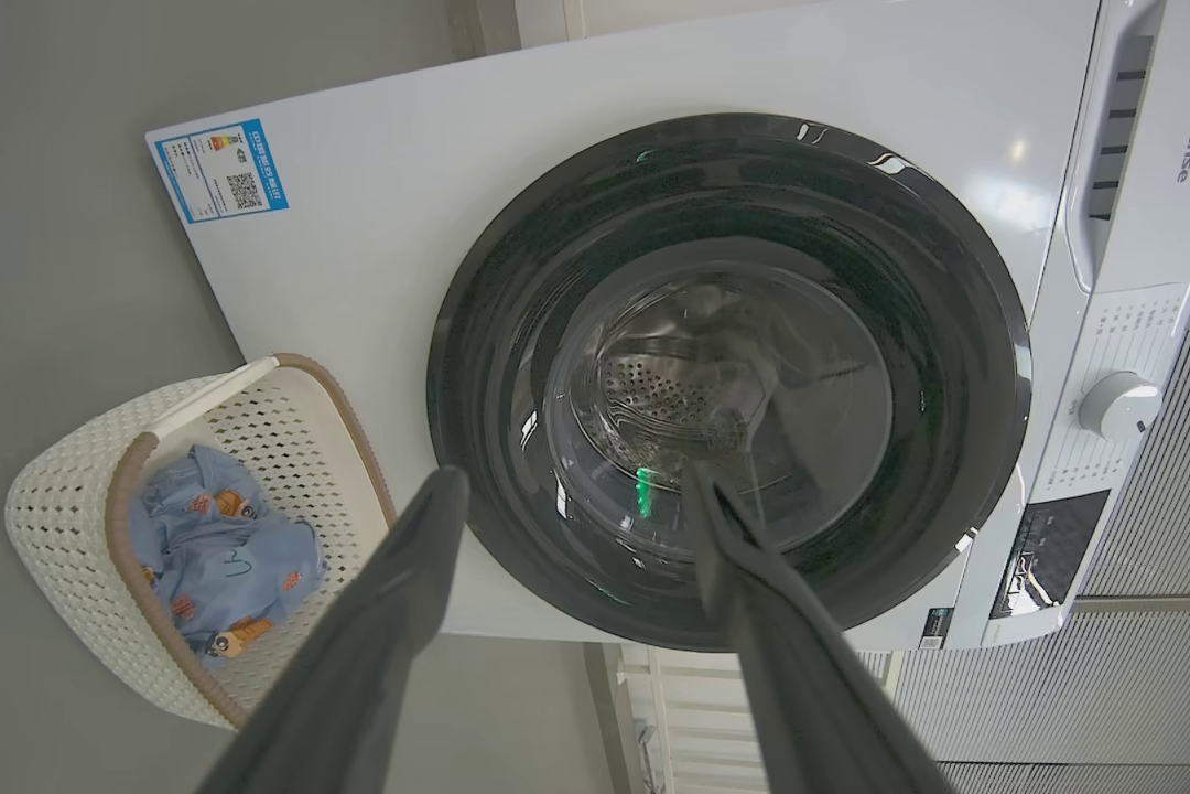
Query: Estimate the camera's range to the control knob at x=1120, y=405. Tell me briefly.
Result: The z-distance from the camera to the control knob at x=1120, y=405 is 39.7 centimeters.
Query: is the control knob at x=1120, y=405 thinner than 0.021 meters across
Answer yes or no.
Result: no
